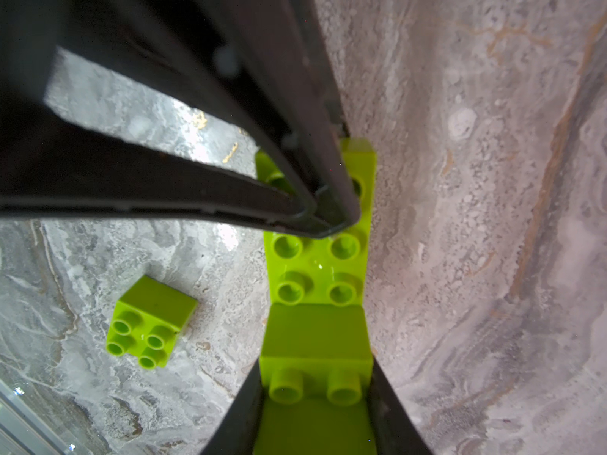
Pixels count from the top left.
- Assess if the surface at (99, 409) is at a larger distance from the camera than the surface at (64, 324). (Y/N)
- Y
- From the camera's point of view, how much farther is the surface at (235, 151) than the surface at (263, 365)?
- I'd say 3.2 cm.
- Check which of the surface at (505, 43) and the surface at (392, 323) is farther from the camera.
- The surface at (392, 323) is the more distant one.
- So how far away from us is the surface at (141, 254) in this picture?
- Around 13.5 cm.
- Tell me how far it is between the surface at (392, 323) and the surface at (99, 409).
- Just about 22.3 cm.
